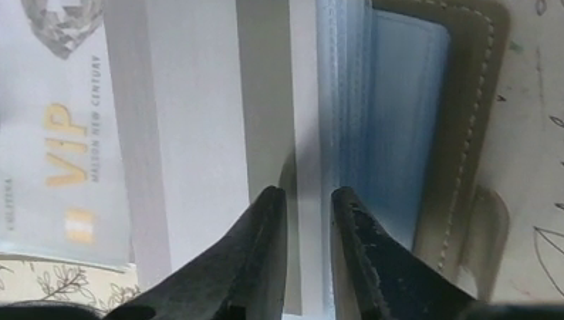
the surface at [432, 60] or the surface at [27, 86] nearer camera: The surface at [432, 60].
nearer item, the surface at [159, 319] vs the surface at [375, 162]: The surface at [159, 319].
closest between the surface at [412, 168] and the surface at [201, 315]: The surface at [201, 315].
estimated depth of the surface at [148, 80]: 155 mm.
